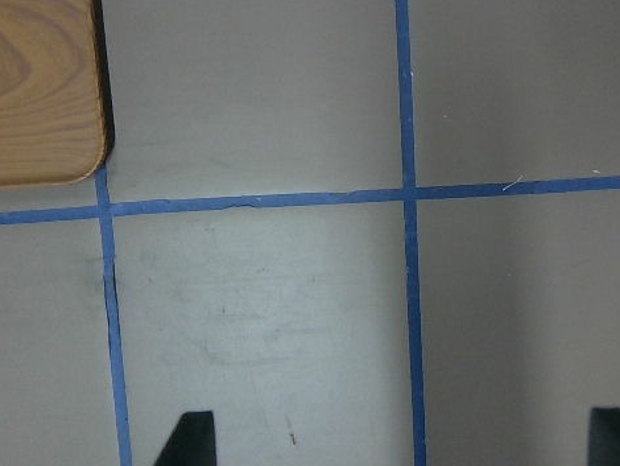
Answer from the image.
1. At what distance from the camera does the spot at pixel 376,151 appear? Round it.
47 centimeters.
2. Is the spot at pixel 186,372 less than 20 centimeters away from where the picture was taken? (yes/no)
No.
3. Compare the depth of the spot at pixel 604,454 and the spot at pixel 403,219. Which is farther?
The spot at pixel 403,219.
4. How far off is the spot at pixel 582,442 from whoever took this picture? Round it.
49 centimeters.
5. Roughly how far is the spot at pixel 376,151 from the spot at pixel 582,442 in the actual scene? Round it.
29 centimeters.
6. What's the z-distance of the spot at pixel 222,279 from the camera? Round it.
50 centimeters.
